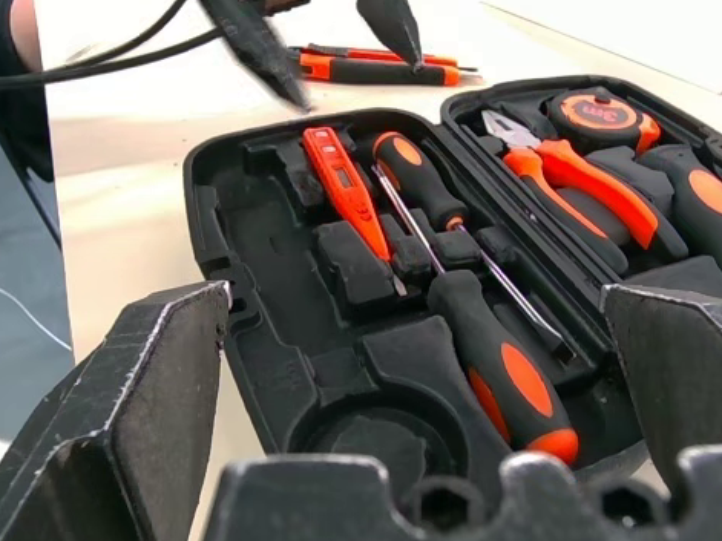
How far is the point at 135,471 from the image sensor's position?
62 millimetres

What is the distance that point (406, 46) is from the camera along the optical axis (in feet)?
0.995

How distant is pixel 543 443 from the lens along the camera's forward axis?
19.3 centimetres

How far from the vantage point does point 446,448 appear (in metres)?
0.199

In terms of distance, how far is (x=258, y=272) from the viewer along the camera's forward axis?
27.3 centimetres

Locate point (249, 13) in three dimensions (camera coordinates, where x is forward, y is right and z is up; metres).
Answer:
(0.282, -0.051, 0.118)

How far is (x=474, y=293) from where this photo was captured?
0.801 feet

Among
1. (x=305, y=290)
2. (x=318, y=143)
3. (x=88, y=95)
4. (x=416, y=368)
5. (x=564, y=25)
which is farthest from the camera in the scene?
(x=564, y=25)

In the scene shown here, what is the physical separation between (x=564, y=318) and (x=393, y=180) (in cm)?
12.2

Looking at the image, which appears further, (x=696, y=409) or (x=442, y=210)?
(x=442, y=210)

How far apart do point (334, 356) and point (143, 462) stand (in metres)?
0.167

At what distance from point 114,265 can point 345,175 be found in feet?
0.395

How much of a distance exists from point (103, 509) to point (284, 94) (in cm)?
25.3

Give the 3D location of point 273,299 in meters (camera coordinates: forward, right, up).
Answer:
(0.259, -0.037, -0.012)

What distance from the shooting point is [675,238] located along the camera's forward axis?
274mm

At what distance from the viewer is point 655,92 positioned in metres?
0.453

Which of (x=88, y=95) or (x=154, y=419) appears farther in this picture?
(x=88, y=95)

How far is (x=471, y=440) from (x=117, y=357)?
0.487 feet

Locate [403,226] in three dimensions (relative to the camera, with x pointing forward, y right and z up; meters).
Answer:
(0.291, 0.021, 0.021)

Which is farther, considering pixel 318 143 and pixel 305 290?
pixel 318 143

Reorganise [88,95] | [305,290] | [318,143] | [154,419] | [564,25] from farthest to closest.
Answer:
[564,25], [88,95], [318,143], [305,290], [154,419]

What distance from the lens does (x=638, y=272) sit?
0.886ft

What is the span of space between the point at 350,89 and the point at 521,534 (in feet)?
1.425
